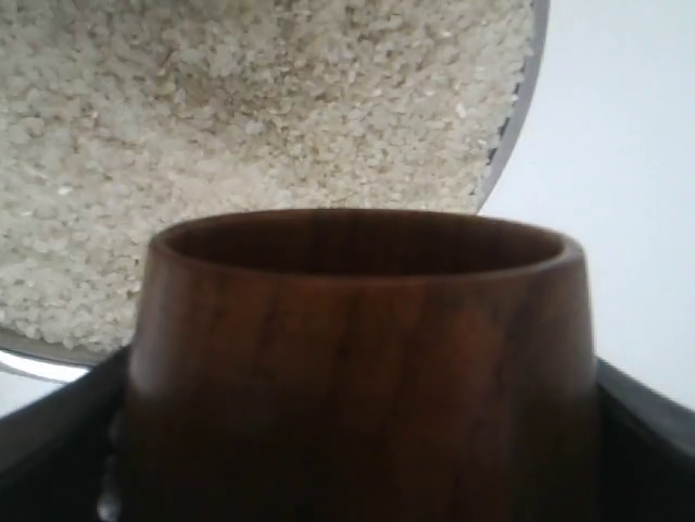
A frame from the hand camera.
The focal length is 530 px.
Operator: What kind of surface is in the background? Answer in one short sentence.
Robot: The background is a plain white surface.
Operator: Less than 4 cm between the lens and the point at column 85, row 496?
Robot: No
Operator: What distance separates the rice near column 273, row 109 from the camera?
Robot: In this image, the depth of the rice near column 273, row 109 is roughly 18.0 cm.
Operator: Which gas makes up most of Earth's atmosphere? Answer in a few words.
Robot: Nitrogen gas
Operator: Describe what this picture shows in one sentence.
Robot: A dark brown cup is seen up close in front of a round container filled with pale, rice-like grains.
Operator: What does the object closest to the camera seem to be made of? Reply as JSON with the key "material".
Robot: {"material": "wood"}
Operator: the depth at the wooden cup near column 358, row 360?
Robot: From the lens, the wooden cup near column 358, row 360 is about 6.5 cm away.
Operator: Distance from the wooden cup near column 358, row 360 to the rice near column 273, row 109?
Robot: A straight line from the rice near column 273, row 109 to the wooden cup near column 358, row 360 would be 13.1 cm long.
